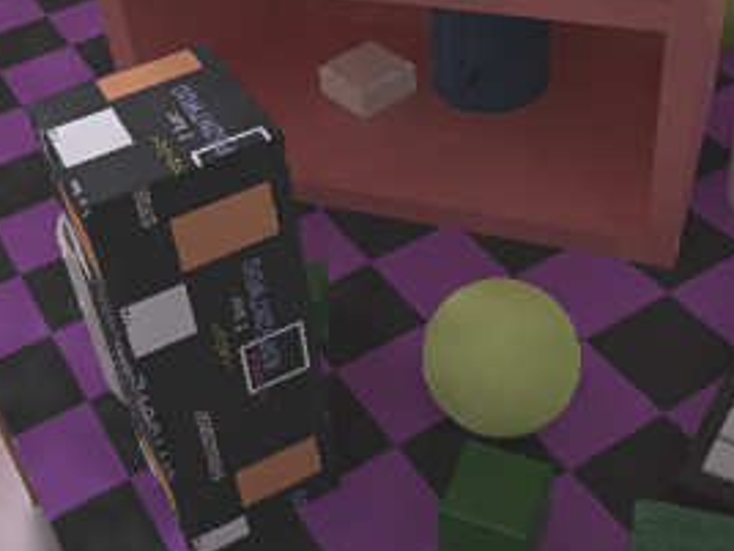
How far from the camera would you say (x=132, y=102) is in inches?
15.04

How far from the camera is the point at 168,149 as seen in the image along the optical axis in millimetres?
360

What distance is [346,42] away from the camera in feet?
2.410

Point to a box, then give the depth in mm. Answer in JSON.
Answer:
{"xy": [198, 286], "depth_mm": 385}

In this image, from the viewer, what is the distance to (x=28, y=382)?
21.97 inches

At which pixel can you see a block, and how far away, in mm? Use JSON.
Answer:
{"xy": [497, 513], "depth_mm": 441}
